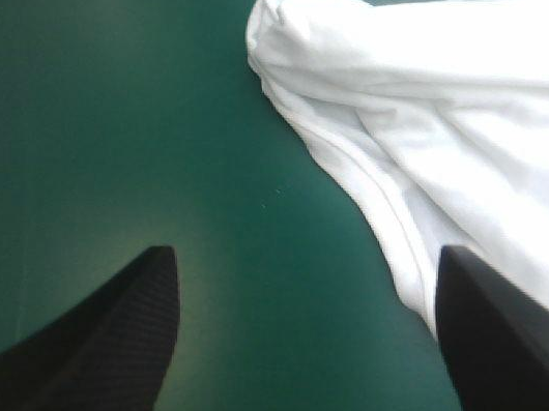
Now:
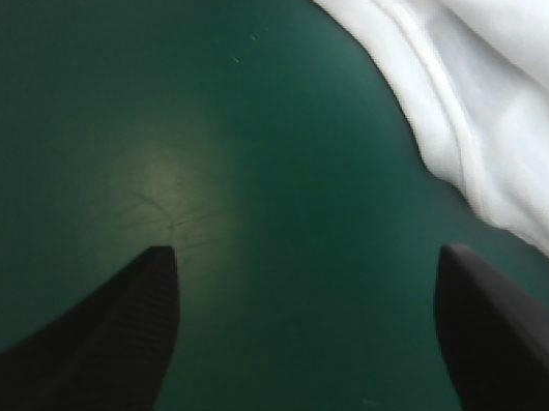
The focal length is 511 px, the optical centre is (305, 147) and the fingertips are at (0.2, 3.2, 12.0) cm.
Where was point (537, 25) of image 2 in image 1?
[477, 205]
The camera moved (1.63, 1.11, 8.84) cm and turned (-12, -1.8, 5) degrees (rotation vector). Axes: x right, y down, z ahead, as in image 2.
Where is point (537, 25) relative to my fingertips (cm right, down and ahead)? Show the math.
Match in image 1: (477, 205)
Lens distortion: small
Corrected for the turn = (477, 205) rotated by (12, 1.8, -5) degrees = (495, 82)
Shift in y = 82 - 25 = 57 px
Pixels from centre = 82 - 147 = -65 px
Depth = (focal length * move down - pixels from centre * move ahead) / shift = (511 * 1.11 - (-65) * 8.84) / 57 = (567.21 - (-574.6)) / 57 = 1141.81 / 57 = 20.0 cm
Right of the camera = (x - centre x) * depth / focal length = (537 - 305) * 20.0 / 511 = 9.1 cm
Down from the camera = (y - centre y) * depth / focal length = (25 - 147) * 20.0 / 511 = -4.8 cm
From the fingertips = (right, down, depth) - fingertips = (9.1, -4.8, 20.0) - (0.2, 3.2, 12.0) = (8.9, -8.0, 8.0) cm
If I closed now, would that point be between the fingertips? no
